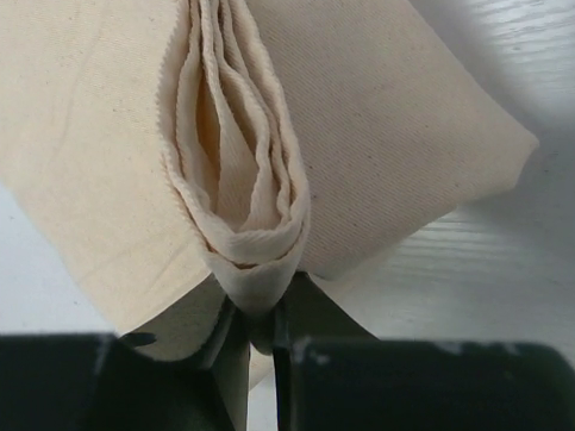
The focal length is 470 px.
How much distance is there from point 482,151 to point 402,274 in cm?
7.3

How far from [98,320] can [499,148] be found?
30.5 cm

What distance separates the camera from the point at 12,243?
38.5cm

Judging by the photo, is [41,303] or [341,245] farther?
[41,303]

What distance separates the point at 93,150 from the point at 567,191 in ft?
0.58

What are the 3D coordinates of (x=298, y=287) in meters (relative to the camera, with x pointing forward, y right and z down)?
(0.102, 0.002, 0.015)

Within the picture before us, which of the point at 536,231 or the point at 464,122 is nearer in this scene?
the point at 464,122

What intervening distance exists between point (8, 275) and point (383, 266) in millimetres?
361

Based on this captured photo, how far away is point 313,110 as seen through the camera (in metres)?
0.12

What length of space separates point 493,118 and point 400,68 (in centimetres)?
2.8

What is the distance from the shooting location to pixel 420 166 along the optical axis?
0.401 ft

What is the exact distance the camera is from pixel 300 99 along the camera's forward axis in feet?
0.40

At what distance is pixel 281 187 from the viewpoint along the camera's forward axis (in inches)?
3.83

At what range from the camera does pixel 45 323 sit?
39.5 centimetres

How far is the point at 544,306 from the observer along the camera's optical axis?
0.515 ft

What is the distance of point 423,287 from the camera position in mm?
180

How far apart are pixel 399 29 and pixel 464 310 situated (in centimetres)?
10.4

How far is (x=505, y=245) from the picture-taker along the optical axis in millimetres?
158

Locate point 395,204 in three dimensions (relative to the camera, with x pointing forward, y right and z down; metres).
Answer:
(0.122, 0.028, -0.003)

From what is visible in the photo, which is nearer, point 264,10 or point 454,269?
point 264,10

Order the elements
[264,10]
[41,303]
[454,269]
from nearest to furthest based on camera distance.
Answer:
[264,10]
[454,269]
[41,303]

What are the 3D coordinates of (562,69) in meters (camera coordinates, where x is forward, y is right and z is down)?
(0.132, 0.079, -0.042)

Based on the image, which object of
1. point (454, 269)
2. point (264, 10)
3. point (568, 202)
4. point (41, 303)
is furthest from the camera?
point (41, 303)
